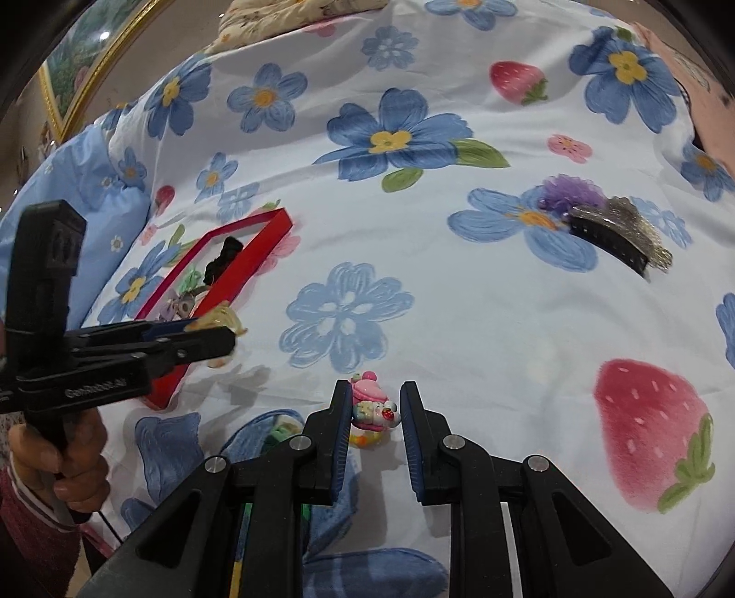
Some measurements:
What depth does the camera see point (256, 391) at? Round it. ~8 inches
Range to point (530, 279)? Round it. ~7 inches
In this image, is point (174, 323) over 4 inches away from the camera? Yes
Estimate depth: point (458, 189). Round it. ~12 inches
